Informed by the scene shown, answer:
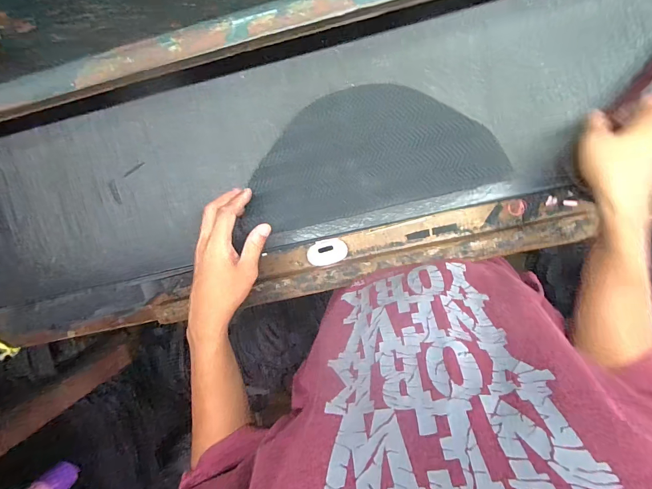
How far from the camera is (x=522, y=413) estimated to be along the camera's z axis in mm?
239

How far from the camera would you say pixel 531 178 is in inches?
18.60

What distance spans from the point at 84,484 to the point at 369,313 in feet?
4.20

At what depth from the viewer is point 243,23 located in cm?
39.8

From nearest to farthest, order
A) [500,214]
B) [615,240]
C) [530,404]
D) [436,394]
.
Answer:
[530,404] → [436,394] → [615,240] → [500,214]

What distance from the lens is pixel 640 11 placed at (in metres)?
0.43

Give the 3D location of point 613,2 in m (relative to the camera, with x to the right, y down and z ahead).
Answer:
(0.365, -0.307, 0.435)

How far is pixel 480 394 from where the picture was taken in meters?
0.27

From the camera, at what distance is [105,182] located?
21.13 inches

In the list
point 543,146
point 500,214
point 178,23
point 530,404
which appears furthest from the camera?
point 500,214

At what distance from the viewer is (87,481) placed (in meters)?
1.14

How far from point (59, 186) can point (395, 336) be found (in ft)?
1.79

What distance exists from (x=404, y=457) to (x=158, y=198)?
0.48 meters

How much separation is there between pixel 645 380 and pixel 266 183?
48.9cm

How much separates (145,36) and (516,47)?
0.46m

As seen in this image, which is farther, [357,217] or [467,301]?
[357,217]

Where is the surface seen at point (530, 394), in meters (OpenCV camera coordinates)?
(0.148, 0.109, 0.252)

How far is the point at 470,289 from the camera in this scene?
41.5 centimetres

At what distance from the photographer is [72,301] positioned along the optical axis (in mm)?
610

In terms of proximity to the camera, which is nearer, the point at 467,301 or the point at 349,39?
the point at 467,301

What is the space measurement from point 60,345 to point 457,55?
1436mm

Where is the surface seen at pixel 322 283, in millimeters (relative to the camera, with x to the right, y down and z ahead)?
(-6, 61, 552)

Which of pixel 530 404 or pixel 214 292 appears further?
pixel 214 292
